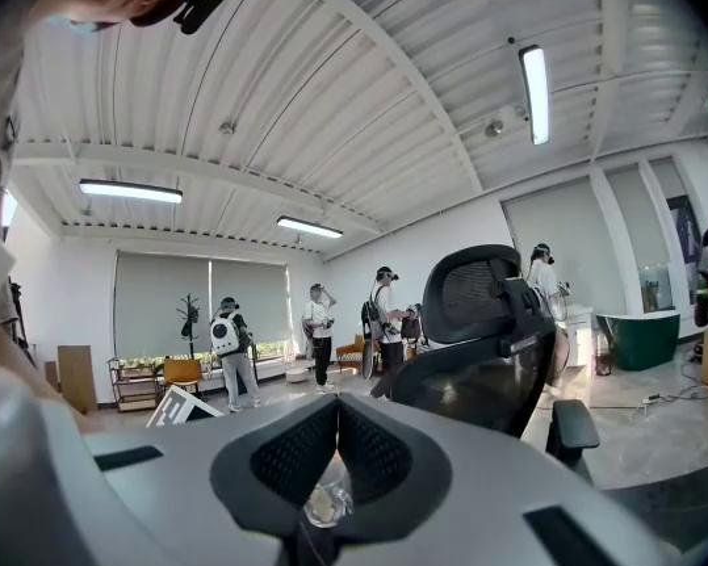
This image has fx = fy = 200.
Euclidean distance the spot at pixel column 350, row 311 to the spot at pixel column 338, row 376 (m): 1.49
camera-nearest of the spot at pixel column 223, row 159 and the spot at pixel column 205, row 319: spot at pixel column 223, row 159
the spot at pixel column 411, row 254 distance from viewpoint (m): 3.61
